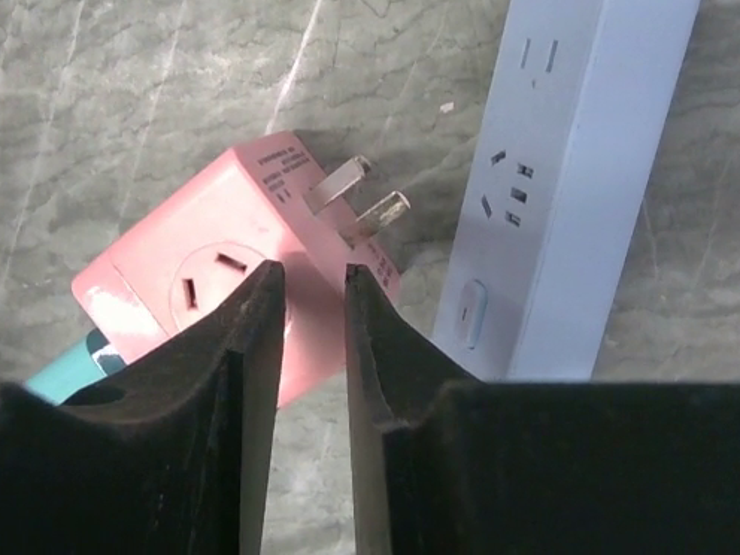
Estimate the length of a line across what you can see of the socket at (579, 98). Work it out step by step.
Physical size ≈ 4.7 cm
Endpoints: (494, 74), (663, 123)
Size in pixels = sqrt((663 - 494)^2 + (123 - 74)^2) = 176 px
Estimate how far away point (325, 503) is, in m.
0.230
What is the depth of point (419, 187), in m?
0.205
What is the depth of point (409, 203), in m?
0.205
